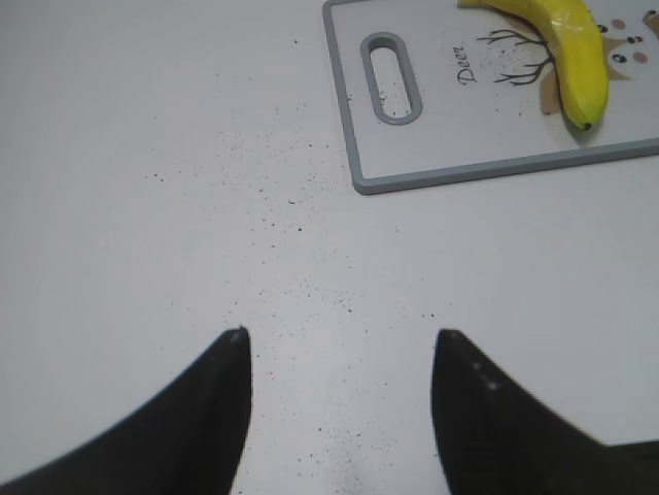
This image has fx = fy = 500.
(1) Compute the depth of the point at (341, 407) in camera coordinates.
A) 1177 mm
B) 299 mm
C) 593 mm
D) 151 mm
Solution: B) 299 mm
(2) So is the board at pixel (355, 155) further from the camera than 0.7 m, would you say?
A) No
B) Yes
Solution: A) No
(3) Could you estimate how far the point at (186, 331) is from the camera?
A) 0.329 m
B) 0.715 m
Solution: A) 0.329 m
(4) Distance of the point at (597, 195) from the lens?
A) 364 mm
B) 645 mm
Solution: A) 364 mm
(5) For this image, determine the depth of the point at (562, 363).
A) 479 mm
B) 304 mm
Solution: B) 304 mm
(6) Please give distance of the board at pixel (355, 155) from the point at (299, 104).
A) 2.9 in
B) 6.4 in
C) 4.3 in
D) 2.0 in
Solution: A) 2.9 in
